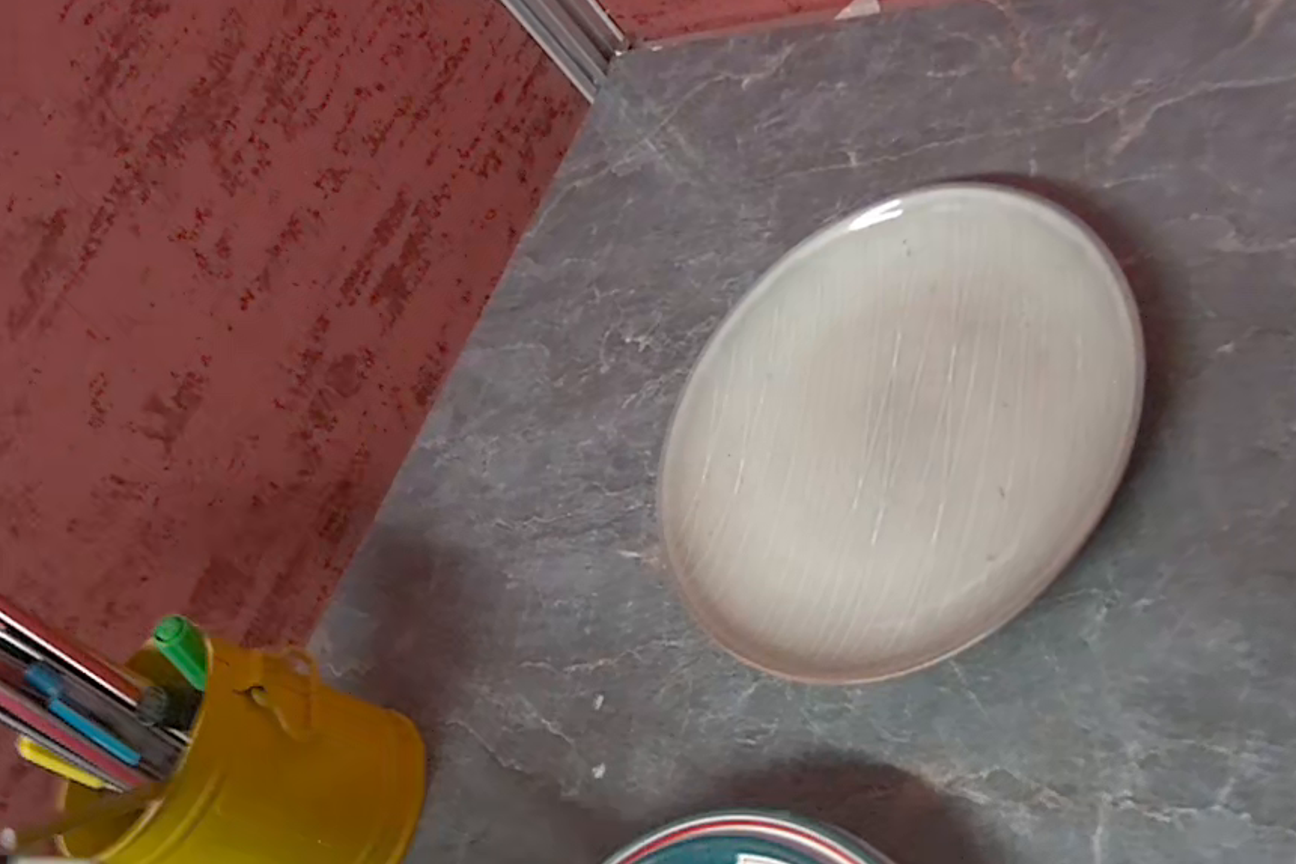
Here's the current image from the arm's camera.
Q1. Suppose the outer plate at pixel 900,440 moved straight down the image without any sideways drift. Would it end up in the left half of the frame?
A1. no

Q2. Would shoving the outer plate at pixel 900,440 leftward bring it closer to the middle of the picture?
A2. yes

